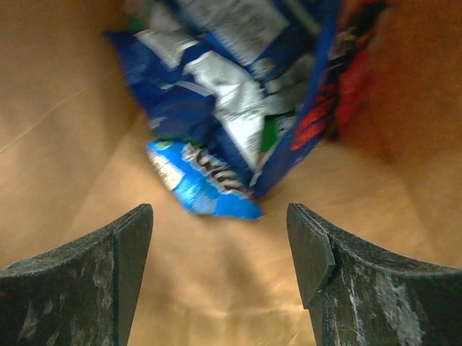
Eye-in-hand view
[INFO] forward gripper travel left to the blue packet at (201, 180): 0.058 m
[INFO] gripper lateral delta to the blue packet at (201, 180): 0.017 m to the left
